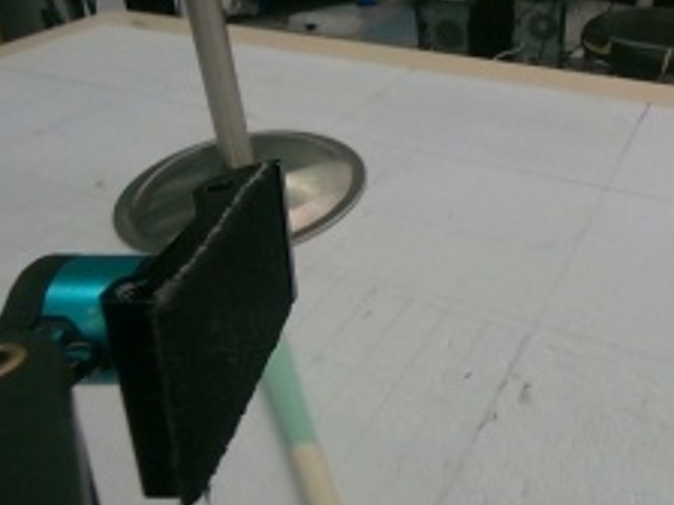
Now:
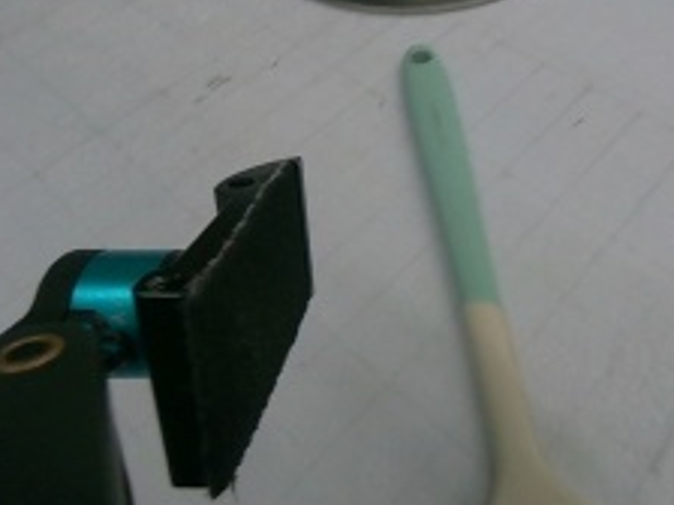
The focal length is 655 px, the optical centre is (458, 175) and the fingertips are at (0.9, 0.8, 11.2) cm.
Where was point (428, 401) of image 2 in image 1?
out of view
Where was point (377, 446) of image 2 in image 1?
out of view
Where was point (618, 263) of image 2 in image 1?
[400, 400]
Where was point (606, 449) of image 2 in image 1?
out of view
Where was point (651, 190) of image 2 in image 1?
[420, 349]
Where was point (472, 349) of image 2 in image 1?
[299, 479]
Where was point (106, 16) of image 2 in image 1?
out of view
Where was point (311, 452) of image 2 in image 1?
out of view
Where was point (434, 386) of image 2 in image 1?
out of view
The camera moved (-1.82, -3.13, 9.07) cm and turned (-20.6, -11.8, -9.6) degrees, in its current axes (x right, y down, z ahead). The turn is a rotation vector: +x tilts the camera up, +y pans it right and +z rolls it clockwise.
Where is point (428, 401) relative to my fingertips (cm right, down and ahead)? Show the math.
Same point in image 1: out of view, so can't triangulate
Depth by eye ≈ 15.6 cm
Right of the camera = (x − centre x) × depth / focal length = (428 − 458) × 15.6 / 655 = -0.7 cm
Down from the camera = (y − centre y) × depth / focal length = (401 − 175) × 15.6 / 655 = 5.4 cm
From the fingertips = (right, down, depth) − fingertips = (-0.7, 5.4, 15.6) − (0.9, 0.8, 11.2) = (-1.6, 4.6, 4.4) cm
Would the fingertips close on that exact spot? no
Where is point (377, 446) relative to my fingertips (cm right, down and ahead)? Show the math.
Same point in image 1: out of view, so can't triangulate
Depth by eye ≈ 15.0 cm
Right of the camera = (x − centre x) × depth / focal length = (377 − 458) × 15.0 / 655 = -1.9 cm
Down from the camera = (y − centre y) × depth / focal length = (446 − 175) × 15.0 / 655 = 6.2 cm
From the fingertips = (right, down, depth) − fingertips = (-1.9, 6.2, 15.0) − (0.9, 0.8, 11.2) = (-2.8, 5.4, 3.8) cm
Would the fingertips close on that exact spot? no
